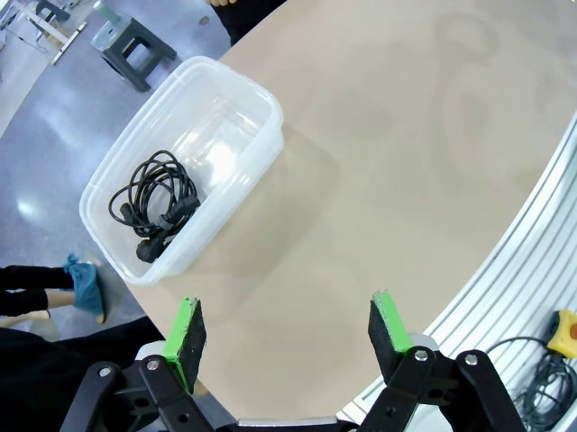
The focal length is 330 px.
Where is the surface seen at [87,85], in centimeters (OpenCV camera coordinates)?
(-153.2, -104.8, 202.8)

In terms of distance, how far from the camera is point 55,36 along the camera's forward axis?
2.055 meters

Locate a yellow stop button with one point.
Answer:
(563,334)

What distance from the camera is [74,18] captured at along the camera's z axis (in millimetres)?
2241

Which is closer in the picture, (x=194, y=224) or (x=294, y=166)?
(x=194, y=224)

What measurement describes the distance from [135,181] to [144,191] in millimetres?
30

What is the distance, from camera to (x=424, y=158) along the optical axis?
467mm

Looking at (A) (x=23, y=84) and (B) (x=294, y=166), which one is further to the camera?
(A) (x=23, y=84)

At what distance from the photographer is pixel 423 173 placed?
1.523 feet

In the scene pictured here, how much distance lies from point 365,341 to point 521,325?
0.355m

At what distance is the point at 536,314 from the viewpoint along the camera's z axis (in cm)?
49.9

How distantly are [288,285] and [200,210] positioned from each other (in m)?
0.174

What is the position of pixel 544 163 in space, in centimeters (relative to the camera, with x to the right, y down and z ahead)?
(42.7, -9.8, 41.5)

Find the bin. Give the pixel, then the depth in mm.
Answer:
(271, 108), 420 mm

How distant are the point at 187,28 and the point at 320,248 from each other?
201.9 cm

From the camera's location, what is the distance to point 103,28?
149.1 cm

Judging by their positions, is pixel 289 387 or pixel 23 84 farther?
pixel 23 84

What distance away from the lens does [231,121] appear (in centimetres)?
54.7

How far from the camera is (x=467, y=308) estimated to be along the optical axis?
1.767 feet
